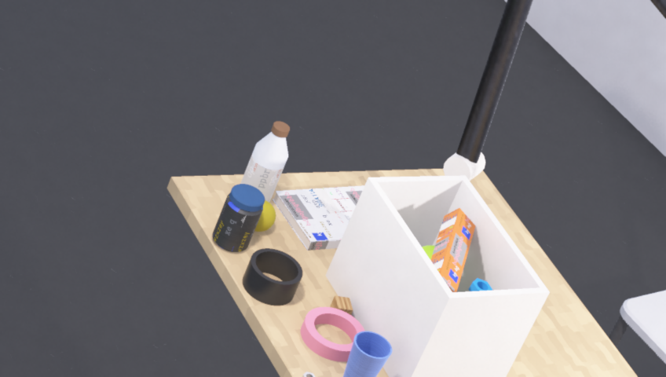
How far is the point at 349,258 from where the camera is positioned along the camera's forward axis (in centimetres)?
369.3

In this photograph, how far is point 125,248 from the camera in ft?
16.96

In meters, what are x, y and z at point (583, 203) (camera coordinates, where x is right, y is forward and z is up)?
(0.697, 6.027, -0.040)

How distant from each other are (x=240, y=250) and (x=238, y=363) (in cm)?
129.3

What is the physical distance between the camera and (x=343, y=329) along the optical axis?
365.0 centimetres

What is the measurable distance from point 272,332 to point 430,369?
0.27 metres

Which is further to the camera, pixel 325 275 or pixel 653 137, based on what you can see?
pixel 653 137

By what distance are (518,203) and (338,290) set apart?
7.385 ft

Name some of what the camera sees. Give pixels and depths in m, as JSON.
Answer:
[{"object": "bottle", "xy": [268, 160], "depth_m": 3.752}]

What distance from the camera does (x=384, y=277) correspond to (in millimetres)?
3602

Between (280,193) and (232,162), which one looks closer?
(280,193)

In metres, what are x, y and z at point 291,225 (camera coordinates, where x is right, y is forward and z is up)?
(-0.073, 3.838, -0.066)

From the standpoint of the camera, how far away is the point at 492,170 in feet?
19.68

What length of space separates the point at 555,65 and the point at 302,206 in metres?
2.85

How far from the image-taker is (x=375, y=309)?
3628 millimetres

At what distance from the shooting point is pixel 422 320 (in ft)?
11.51

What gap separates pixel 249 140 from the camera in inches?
224.88

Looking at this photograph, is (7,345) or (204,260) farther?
(204,260)
